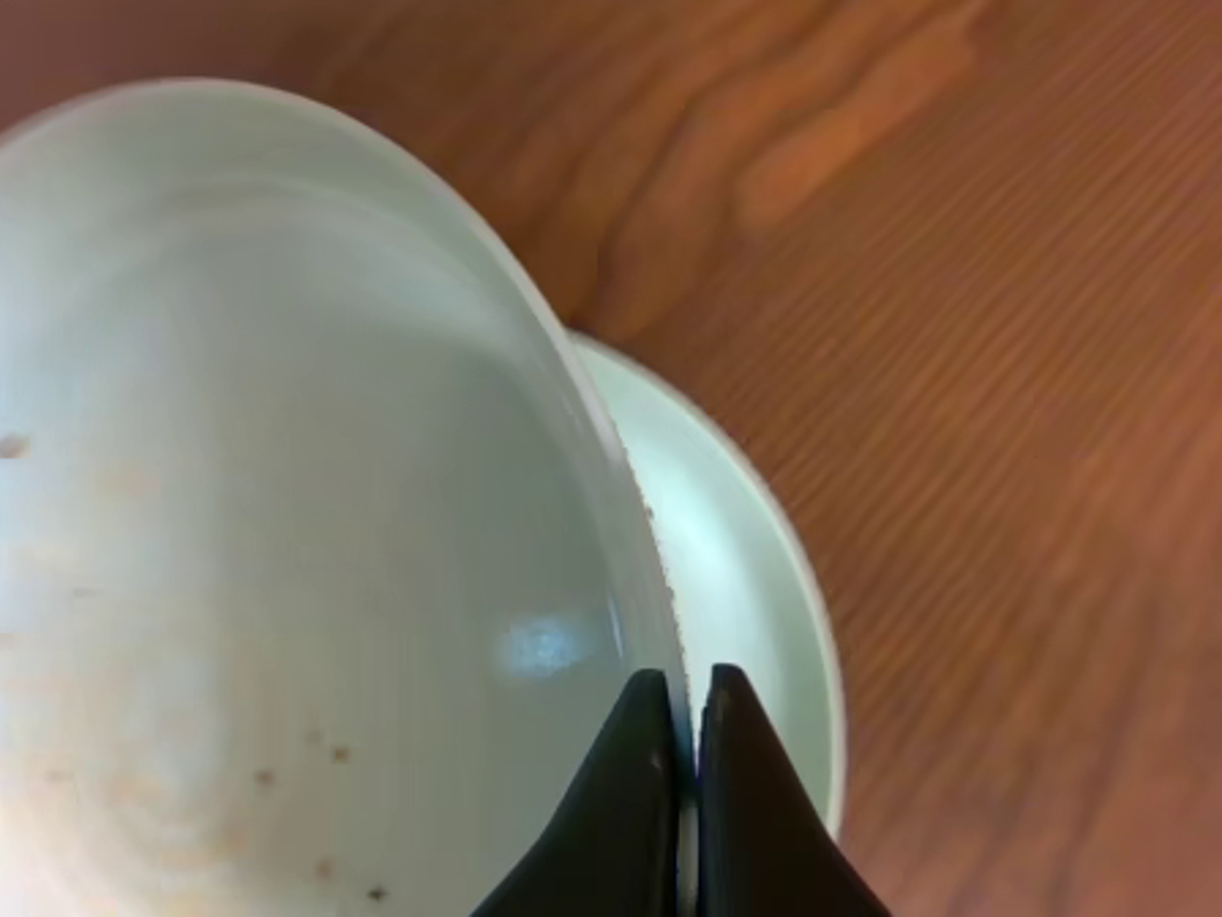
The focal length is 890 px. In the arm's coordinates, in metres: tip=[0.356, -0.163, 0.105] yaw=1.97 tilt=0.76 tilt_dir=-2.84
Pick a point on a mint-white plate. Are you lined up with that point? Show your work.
Mint-white plate: pixel (222, 506)
Spot straight below the gripper: (628, 734)
Offset right in the picture ≈ -0.065 m
Offset up in the picture ≈ 0.033 m
Picture right, in the arm's axes = (cos(yaw), sin(yaw)) = (cos(1.97), sin(1.97)) = (-0.389, 0.921)
Picture up, in the arm's axes = (-sin(yaw), cos(yaw)) = (-0.921, -0.389)
Move = offset right × picture right + offset up × picture up = -0.065 × (-0.389, 0.921) + 0.033 × (-0.921, -0.389) = (-0.005, -0.073) m
Goal = tip + move = (0.356, -0.163) + (-0.005, -0.073) = (0.351, -0.236) m
Length of the move = √((-0.005)² + (-0.073)²) = 0.073 m
Lined up (within 0.02 m)? 0.073 ≥ 0.02, so no
